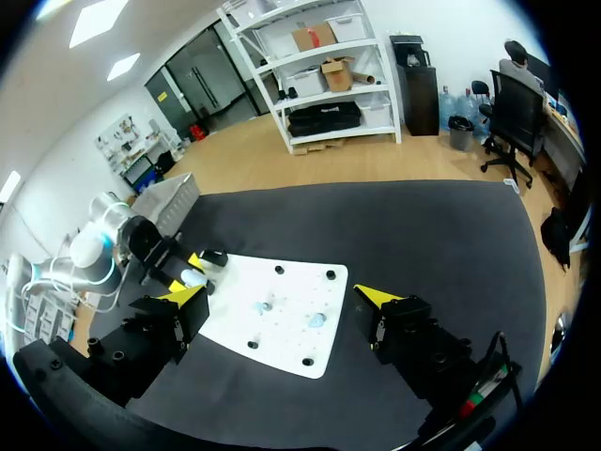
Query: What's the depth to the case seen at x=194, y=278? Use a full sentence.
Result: The estimated depth of the case seen at x=194, y=278 from the camera is 294 mm.
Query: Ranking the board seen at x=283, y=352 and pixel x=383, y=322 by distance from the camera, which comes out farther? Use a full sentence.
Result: Seen from the camera, of the board seen at x=283, y=352 and pixel x=383, y=322 the further one is the board seen at x=283, y=352.
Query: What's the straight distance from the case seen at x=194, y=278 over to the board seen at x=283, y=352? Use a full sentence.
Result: The case seen at x=194, y=278 and the board seen at x=283, y=352 are 183 mm apart.
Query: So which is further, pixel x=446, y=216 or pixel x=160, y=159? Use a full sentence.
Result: Out of pixel x=446, y=216 and pixel x=160, y=159, the one further from the camera is pixel x=160, y=159.
